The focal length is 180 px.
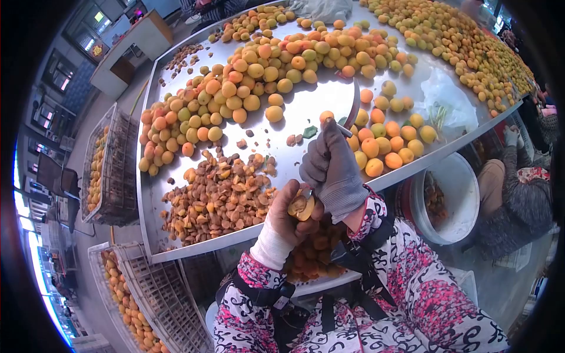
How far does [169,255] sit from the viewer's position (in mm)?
377

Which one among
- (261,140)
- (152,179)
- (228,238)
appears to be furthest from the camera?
(152,179)

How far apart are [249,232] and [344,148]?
27.4cm

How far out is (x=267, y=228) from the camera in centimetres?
27.3

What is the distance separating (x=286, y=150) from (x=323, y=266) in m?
0.382

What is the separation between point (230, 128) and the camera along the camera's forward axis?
513 millimetres

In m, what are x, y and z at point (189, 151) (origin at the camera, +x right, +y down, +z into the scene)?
(-0.297, -0.086, 0.472)

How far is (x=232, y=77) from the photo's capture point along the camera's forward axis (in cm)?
40.9

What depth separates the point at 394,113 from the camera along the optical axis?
1.437 feet

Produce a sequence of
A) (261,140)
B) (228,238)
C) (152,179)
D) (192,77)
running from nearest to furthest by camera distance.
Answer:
(228,238), (261,140), (152,179), (192,77)

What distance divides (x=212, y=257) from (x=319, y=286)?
1.860ft

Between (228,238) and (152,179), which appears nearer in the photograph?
(228,238)

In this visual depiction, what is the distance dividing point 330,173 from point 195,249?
36.2cm

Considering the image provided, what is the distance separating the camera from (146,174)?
505mm

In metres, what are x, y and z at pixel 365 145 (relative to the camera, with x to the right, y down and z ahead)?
(0.169, -0.078, 0.373)

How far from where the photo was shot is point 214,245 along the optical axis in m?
0.373

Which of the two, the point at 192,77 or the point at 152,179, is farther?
the point at 192,77

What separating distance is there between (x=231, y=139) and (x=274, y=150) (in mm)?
144

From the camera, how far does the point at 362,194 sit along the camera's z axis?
9.20 inches

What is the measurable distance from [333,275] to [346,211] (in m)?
0.391

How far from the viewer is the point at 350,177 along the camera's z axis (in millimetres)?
223

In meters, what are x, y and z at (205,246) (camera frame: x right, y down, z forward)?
(-0.198, 0.154, 0.372)

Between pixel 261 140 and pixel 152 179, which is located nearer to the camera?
pixel 261 140
